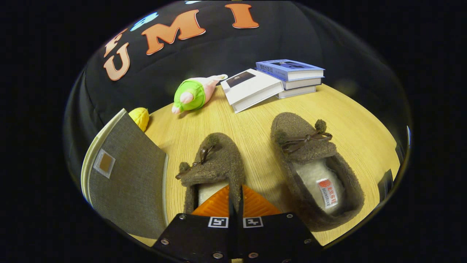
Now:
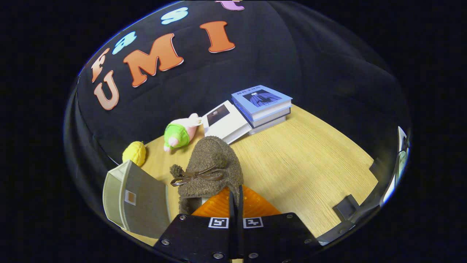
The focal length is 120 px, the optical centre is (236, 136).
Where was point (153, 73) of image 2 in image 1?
[171, 42]
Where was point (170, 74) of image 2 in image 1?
[189, 43]
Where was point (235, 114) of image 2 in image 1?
[263, 76]
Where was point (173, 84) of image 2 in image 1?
[191, 51]
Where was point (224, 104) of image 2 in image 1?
[246, 71]
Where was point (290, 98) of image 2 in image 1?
[322, 69]
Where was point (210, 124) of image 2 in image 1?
[231, 86]
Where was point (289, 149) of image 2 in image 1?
[328, 116]
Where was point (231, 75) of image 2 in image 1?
[254, 49]
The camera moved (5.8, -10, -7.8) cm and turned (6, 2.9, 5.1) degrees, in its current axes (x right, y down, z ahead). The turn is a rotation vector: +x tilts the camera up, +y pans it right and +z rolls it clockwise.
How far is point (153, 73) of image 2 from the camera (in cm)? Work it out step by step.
Match in image 1: (171, 42)
Lens distortion: too large to triangulate
Estimated depth ≈ 47.9 cm
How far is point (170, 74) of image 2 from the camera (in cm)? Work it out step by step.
Match in image 1: (189, 43)
Lens distortion: too large to triangulate
Estimated depth ≈ 52.5 cm
